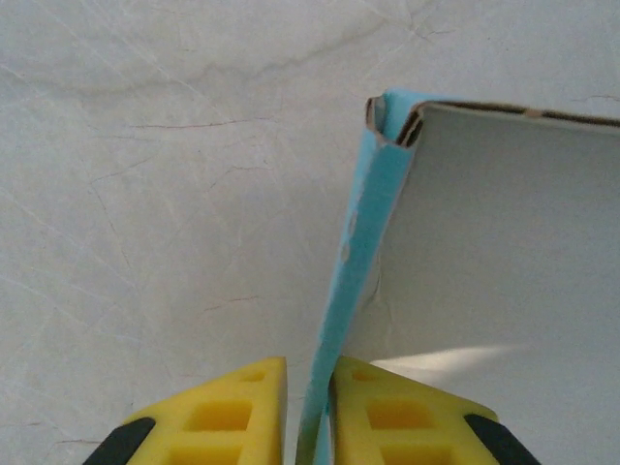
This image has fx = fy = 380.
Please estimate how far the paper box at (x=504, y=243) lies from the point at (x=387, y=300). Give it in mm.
It comes to 47 mm.
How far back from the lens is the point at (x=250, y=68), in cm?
Close to 12.1 cm.
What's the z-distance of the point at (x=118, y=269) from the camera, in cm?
Its depth is about 11.5 cm.
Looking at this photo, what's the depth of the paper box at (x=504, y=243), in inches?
The camera is 5.3 in from the paper box at (x=504, y=243).
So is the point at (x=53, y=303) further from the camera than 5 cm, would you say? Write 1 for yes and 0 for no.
1
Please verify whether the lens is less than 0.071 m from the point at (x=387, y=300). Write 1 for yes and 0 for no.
0
